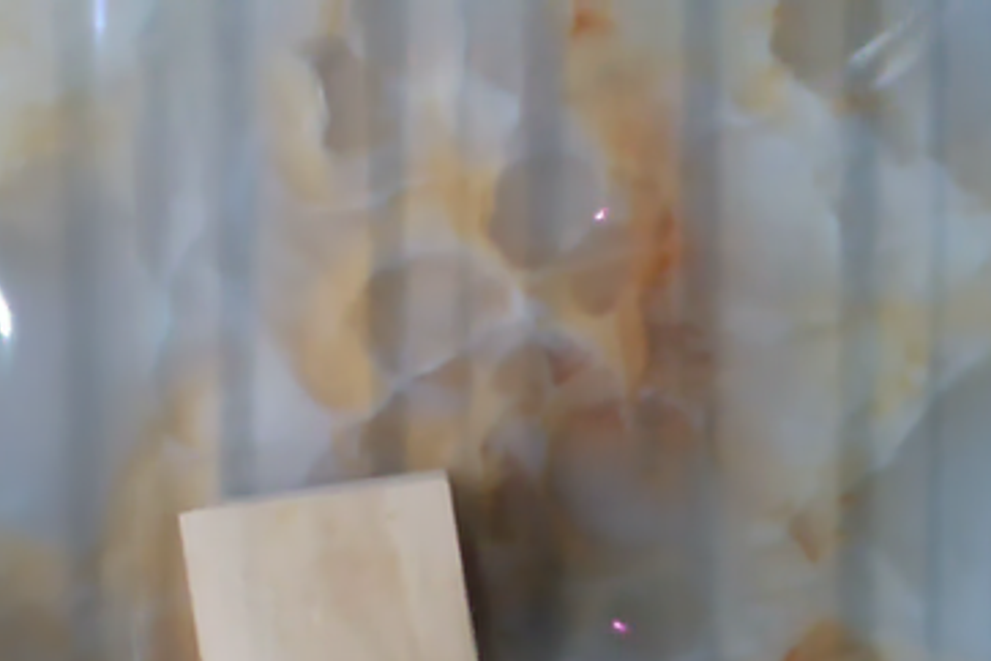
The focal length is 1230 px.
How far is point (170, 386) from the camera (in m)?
0.319
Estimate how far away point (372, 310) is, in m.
0.318
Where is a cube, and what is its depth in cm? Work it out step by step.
Location: (334, 629)
Edges: (200, 652), (467, 610)
Apparent size = sqrt((467 - 200)^2 + (652 - 610)^2) = 270 px
True size ≈ 5.8 cm
Depth = focal length * true size / apparent size = 1230 * 5.8 / 270 = 26.4 cm
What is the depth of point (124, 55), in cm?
31.6
